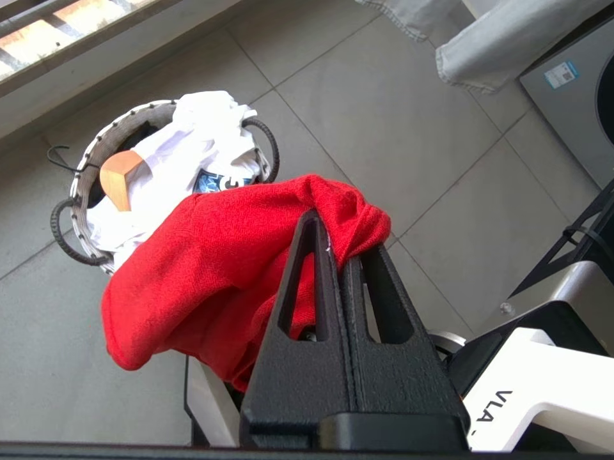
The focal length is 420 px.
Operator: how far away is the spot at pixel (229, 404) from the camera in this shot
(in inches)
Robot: 30.8in from the camera.
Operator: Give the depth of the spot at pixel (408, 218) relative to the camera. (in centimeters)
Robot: 137.2cm from the camera.
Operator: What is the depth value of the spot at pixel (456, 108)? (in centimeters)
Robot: Roughly 149.3cm.
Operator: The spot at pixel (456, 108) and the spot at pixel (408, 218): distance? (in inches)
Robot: The distance is about 18.0in.
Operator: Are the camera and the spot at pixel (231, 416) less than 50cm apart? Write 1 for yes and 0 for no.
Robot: 0
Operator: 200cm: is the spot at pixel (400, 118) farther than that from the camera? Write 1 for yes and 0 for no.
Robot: 0
